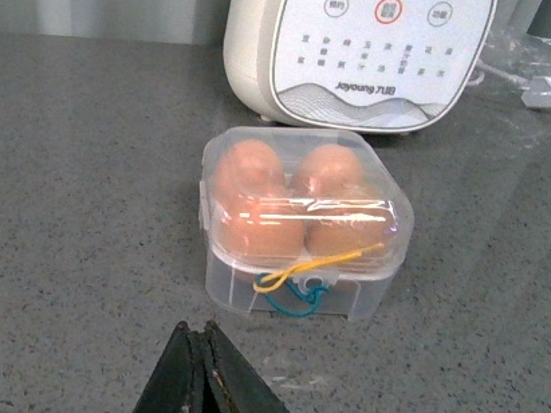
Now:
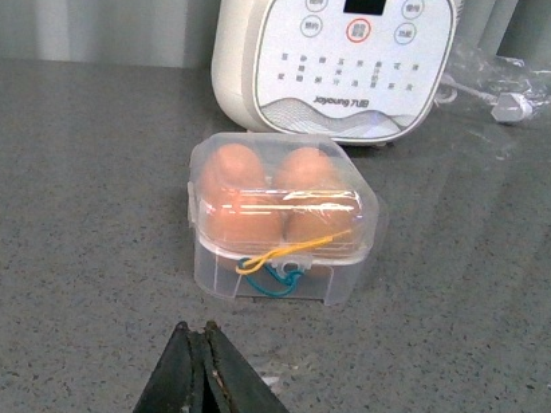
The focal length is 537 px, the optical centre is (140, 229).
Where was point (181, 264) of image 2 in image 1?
[191, 272]
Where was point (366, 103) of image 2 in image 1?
[393, 91]
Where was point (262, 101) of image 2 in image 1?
[279, 86]
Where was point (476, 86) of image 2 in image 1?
[506, 68]
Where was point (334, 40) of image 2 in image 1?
[361, 21]
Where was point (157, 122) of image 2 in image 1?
[165, 106]
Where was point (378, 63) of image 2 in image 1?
[408, 47]
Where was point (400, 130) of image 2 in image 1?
[428, 120]
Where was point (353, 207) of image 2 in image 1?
[386, 218]
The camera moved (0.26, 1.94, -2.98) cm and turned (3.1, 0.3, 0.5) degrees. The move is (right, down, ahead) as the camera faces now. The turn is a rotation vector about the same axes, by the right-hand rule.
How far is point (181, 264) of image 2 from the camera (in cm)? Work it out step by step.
Match in image 1: (191, 272)
Lens distortion: small
Without the rotation = (191, 272) rotated by (-3.1, -0.3, -0.5) degrees = (189, 301)
Disparity in y = 301 − 264 = 37 px
Pixels from centre = 301 − 229 = 72 px
Depth = (focal length × move down − pixels from centre × move ahead) ÷ disparity = (537 × 1.94 − 72 × (-2.98)) ÷ 37 = (1041.78 − (-214.56)) ÷ 37 = 1256.34 ÷ 37 = 34.0 cm
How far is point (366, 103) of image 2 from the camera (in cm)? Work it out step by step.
Match in image 1: (393, 91)
Lens distortion: small
Without the rotation = (393, 91) rotated by (-3.1, -0.3, -0.5) degrees = (385, 120)
Disparity in x = 385 − 366 = 19 px
Pixels from centre = 385 − 140 = 245 px
Depth = (focal length × move right − pixels from centre × move ahead) ÷ disparity = (537 × 0.26 − 245 × (-2.98)) ÷ 19 = (139.62 − (-730.1)) ÷ 19 = 869.72 ÷ 19 = 45.8 cm
